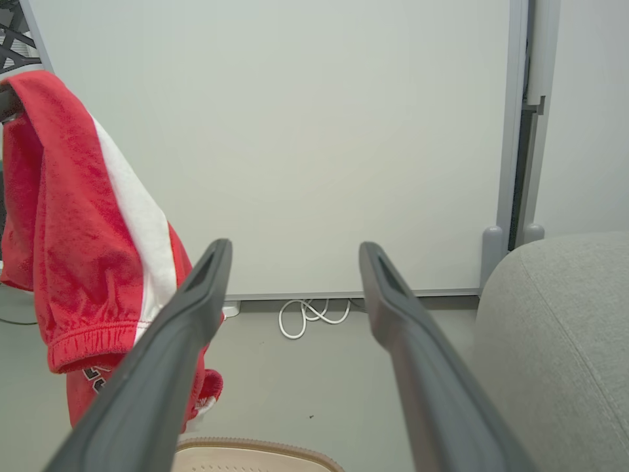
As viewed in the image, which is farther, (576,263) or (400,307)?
(576,263)

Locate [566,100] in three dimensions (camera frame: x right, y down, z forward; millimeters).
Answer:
(464, -250, 595)

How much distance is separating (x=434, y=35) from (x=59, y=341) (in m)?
0.69

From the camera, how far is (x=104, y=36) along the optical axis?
65.7 cm

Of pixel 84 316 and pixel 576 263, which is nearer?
pixel 84 316

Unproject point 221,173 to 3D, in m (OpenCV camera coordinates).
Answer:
(-0.227, -0.150, 0.760)

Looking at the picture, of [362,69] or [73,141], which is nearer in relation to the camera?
[73,141]

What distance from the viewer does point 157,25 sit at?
0.63 meters

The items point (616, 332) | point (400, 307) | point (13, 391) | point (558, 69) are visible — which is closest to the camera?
point (400, 307)

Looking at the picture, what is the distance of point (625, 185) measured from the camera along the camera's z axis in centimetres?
64.3

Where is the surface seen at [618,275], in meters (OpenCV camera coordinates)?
(0.322, 0.042, 0.343)

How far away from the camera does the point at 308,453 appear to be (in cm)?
41.8

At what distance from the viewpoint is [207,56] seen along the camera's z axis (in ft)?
2.13

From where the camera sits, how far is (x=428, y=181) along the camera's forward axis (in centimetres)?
70.0

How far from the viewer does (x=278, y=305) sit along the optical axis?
3.221 ft

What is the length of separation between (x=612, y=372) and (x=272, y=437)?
1.803ft

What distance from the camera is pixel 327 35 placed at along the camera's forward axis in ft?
1.98

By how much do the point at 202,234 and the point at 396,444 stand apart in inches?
25.40

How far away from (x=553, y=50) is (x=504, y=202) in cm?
29.2

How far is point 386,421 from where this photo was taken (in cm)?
61.2

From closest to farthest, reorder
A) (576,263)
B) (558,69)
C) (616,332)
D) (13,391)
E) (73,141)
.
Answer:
(73,141) → (616,332) → (576,263) → (558,69) → (13,391)

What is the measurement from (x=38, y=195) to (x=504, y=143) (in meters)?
0.73

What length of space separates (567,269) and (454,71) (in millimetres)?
412
